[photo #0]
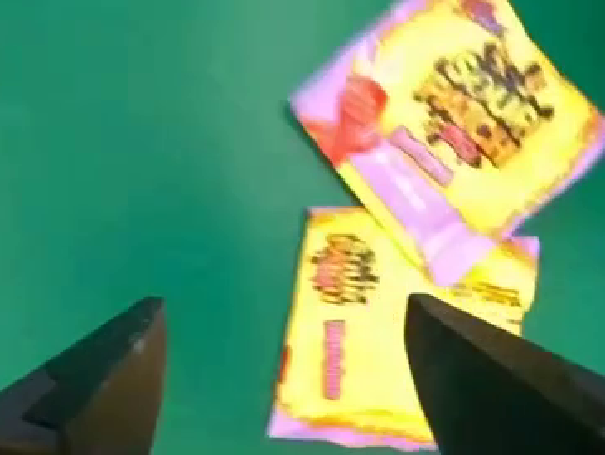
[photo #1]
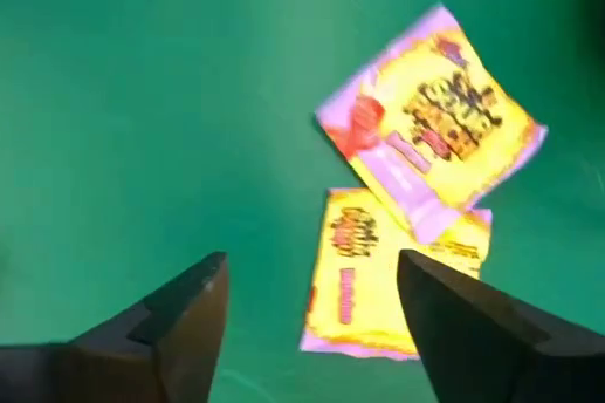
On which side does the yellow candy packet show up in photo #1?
right
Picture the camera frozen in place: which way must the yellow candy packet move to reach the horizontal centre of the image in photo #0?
left
